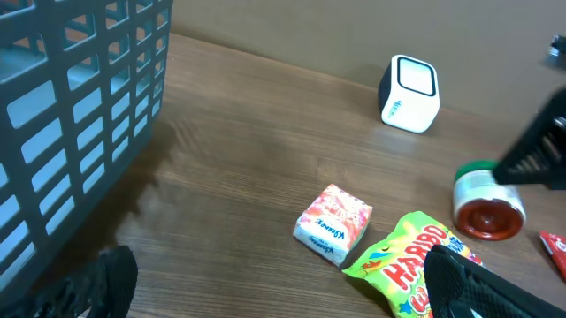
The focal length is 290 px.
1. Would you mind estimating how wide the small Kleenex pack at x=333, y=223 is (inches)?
2.2
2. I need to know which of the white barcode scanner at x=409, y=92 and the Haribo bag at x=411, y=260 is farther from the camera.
white barcode scanner
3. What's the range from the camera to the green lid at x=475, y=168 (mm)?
346
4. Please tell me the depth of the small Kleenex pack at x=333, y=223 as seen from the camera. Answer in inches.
10.6
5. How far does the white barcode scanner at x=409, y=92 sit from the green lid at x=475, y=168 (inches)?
6.9
